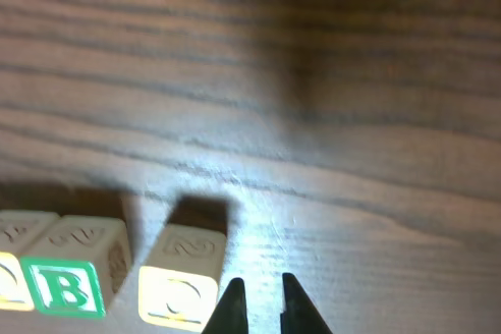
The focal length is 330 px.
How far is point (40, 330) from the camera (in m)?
0.189
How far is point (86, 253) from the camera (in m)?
0.129
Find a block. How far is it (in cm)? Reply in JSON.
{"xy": [76, 264], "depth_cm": 12.6}
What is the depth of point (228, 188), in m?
0.142
